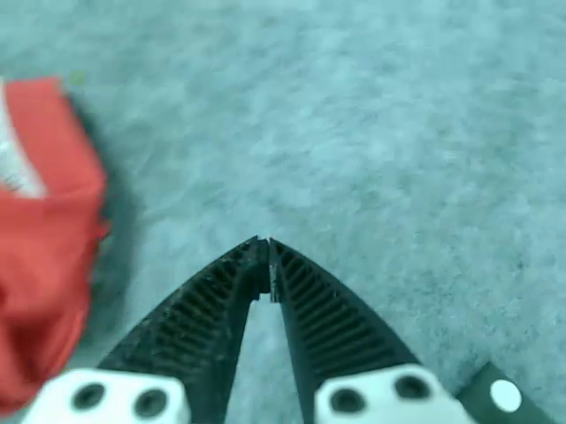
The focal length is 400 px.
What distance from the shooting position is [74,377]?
0.254ft

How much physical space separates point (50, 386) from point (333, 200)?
0.365ft

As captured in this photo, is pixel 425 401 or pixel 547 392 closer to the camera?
pixel 425 401

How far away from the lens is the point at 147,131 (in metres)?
0.153

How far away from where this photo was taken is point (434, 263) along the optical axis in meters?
0.161

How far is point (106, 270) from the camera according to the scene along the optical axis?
150 mm

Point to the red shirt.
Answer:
(44, 230)

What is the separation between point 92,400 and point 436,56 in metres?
0.165

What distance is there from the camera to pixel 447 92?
164 mm

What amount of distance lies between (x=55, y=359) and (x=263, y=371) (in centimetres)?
7.3

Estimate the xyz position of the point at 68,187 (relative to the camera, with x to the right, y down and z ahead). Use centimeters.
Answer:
(-6.8, -0.6, 13.0)

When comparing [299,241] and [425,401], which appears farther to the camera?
[299,241]

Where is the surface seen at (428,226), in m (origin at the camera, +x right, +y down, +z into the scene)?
(0.060, 0.008, 0.162)

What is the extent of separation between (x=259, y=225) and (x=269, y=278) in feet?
0.109

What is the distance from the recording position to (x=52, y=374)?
132mm

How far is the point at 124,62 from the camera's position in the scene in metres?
0.152

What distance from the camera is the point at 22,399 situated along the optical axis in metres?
0.125
